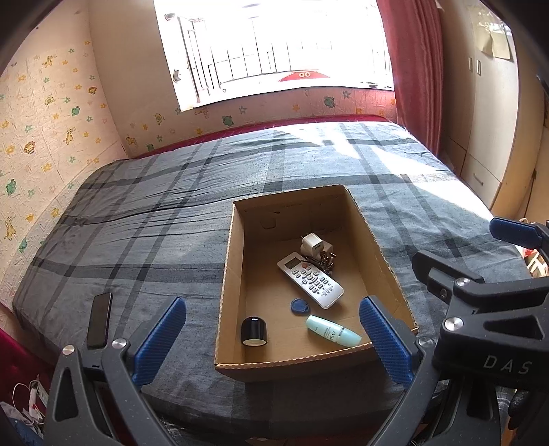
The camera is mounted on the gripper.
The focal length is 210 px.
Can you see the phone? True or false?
True.
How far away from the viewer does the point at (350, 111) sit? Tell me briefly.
The point at (350, 111) sits 117.5 cm from the camera.
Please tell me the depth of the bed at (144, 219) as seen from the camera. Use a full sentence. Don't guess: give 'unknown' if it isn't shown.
As far as I can tell, the bed at (144, 219) is 63.0 cm from the camera.
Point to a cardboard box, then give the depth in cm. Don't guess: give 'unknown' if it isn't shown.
(233, 273), 29.2 cm
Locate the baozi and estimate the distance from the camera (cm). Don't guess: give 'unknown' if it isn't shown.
unknown
